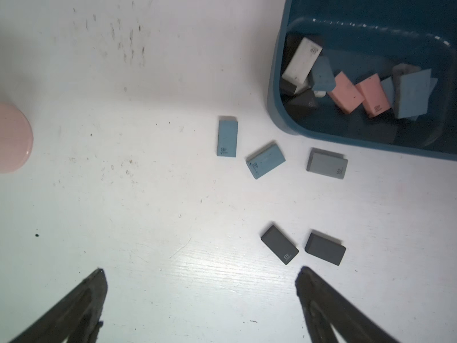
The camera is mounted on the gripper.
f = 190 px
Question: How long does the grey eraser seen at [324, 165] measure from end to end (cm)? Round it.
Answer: 5 cm.

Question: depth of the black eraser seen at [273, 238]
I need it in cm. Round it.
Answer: 25 cm.

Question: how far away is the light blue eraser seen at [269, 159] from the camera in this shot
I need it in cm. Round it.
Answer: 25 cm.

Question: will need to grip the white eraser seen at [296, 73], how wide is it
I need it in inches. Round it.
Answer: 1 in.

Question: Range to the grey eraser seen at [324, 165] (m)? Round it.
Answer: 0.25 m.

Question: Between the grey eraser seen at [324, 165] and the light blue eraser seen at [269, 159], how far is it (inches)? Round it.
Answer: 3 in.

